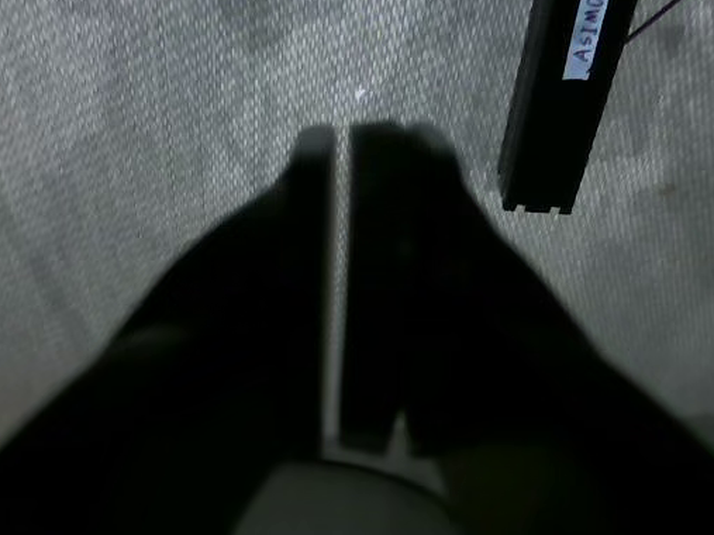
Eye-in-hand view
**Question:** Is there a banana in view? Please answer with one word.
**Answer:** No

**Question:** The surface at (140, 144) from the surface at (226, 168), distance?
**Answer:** Measured point to point, the surface at (140, 144) and the surface at (226, 168) are 8.3 cm apart.

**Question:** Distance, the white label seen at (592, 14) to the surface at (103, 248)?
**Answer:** A straight line from the white label seen at (592, 14) to the surface at (103, 248) would be 53.6 cm long.

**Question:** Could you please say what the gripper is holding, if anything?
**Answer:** The gripper does not appear to be holding anything.

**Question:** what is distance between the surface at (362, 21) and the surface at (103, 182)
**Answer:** Measured point to point, the surface at (362, 21) and the surface at (103, 182) are 30.8 cm apart.

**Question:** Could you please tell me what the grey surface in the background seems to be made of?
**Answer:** It seems to be made of woven fabric.

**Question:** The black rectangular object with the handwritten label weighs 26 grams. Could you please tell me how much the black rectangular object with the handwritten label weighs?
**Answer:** It weighs 26 grams.

